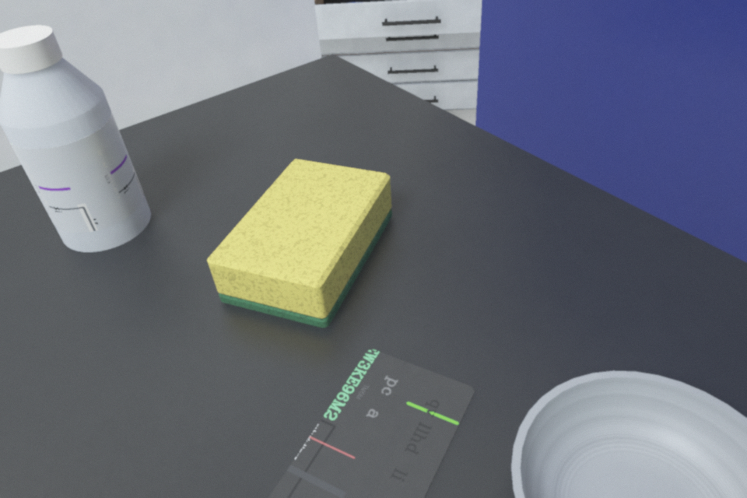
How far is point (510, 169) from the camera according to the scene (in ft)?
1.280

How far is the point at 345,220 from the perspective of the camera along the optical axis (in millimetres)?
309

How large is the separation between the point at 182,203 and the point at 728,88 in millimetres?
439

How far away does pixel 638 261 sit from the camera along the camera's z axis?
0.316m

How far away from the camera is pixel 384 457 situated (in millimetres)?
238

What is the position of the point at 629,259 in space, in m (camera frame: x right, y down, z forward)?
(0.138, 0.006, 0.317)

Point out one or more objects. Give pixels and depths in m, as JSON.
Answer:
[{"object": "bottle", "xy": [68, 143], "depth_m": 0.309}]

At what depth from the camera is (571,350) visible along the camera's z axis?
10.78 inches

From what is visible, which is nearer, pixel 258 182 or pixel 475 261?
pixel 475 261

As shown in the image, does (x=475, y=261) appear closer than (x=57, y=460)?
No

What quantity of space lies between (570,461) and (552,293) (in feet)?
0.318

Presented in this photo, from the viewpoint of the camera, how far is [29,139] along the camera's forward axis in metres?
0.303

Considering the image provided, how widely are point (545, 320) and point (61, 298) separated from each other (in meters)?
0.259

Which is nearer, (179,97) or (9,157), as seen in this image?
(9,157)

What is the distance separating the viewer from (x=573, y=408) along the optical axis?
232mm

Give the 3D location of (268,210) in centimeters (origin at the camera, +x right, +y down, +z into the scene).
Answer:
(-5.7, -2.1, 32.0)

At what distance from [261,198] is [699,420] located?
0.766 feet

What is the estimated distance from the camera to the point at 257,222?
313mm
